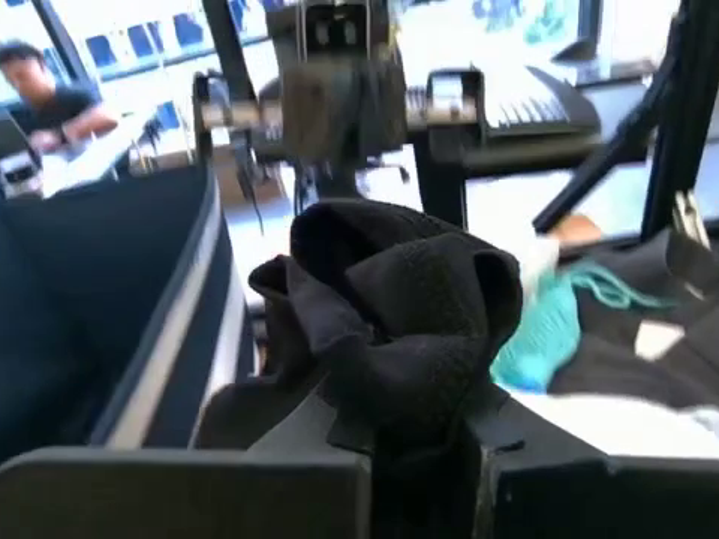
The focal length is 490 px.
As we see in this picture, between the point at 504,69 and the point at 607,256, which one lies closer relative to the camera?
the point at 607,256

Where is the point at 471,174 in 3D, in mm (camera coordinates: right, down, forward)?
(193, -166, 858)

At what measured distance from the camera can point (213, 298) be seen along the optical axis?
1.310ft

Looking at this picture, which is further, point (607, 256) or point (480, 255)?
point (607, 256)

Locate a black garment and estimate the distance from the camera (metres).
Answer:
(393, 313), 0.094 metres

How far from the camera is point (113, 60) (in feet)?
9.527

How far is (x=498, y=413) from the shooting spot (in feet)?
0.226

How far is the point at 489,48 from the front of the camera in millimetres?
3252

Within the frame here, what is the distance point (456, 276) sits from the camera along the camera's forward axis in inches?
3.57

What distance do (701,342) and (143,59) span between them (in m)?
3.288

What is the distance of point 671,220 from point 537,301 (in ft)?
0.709

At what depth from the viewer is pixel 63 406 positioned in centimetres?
53.0

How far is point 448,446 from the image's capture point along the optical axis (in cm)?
6.9

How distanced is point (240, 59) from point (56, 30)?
2.708 m

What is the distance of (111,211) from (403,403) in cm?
51.1

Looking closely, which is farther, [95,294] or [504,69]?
[504,69]

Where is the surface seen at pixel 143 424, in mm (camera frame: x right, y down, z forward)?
(-120, 86, 260)

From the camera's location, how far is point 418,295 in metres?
0.092
